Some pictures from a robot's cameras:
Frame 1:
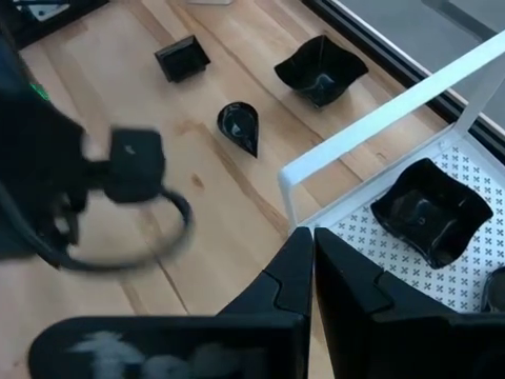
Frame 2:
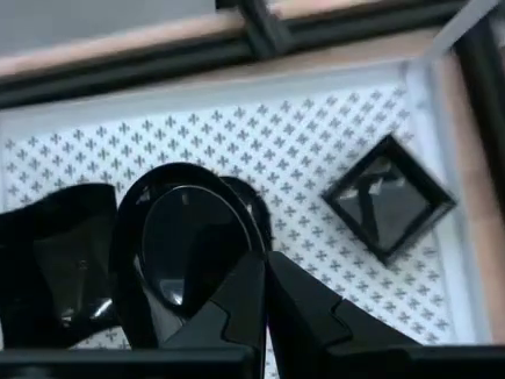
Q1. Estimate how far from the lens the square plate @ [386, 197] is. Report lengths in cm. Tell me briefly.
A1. That's 24.4 centimetres.

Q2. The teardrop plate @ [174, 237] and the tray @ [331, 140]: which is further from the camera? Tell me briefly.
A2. The tray lies farther out.

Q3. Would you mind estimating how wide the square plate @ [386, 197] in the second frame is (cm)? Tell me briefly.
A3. Approximately 6.1 centimetres.

